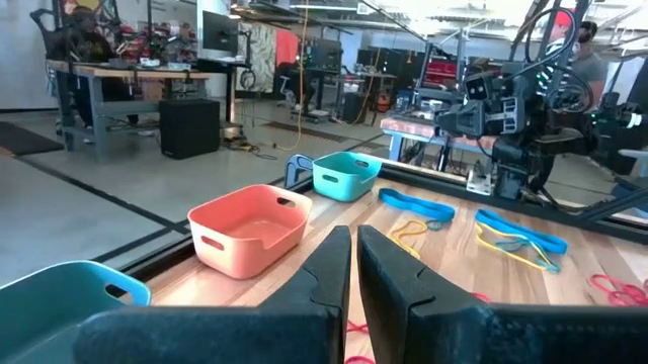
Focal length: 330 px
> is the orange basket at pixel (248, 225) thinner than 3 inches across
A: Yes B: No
B
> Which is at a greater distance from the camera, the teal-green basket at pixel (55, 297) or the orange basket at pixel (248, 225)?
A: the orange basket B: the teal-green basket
A
